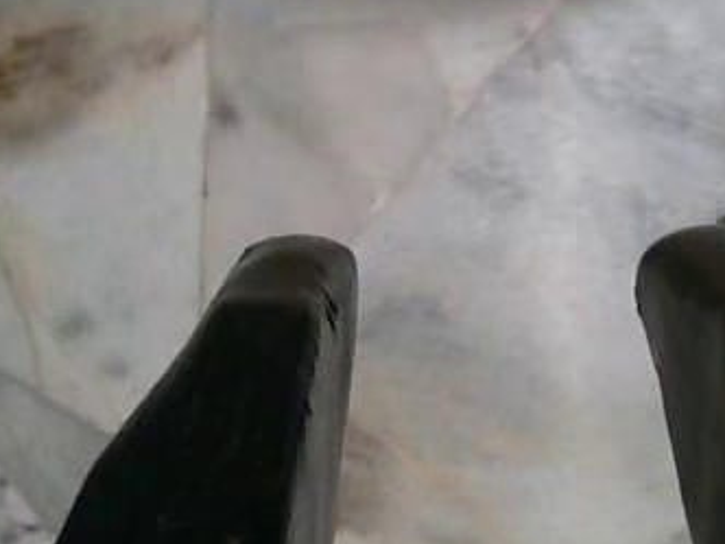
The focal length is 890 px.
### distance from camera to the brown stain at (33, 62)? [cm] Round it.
74 centimetres.

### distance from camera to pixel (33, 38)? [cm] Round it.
74 centimetres.

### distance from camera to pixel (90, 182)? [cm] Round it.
73 centimetres.

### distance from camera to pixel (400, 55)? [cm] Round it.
64 centimetres.

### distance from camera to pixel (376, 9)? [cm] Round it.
64 centimetres.

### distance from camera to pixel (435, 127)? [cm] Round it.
63 centimetres.

